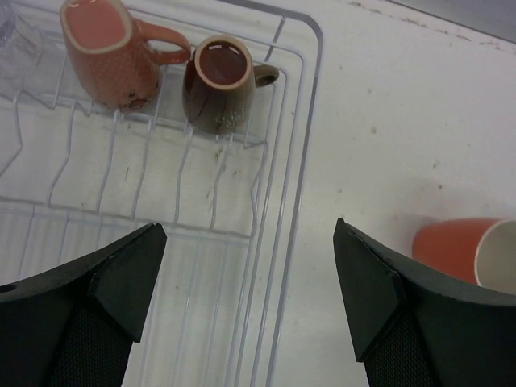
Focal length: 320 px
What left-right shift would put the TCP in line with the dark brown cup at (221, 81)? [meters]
Best guess: 0.021 meters to the left.
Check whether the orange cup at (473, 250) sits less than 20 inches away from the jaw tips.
Yes
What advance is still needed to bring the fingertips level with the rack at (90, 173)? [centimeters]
I'd say 14.3 centimeters.
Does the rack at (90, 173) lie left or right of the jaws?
I'm going with left.
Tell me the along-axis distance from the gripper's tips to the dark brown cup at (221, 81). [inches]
Approximately 5.3 inches.
